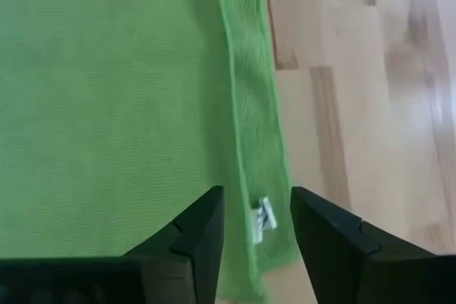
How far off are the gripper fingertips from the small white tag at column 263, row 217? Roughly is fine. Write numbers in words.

eight centimetres

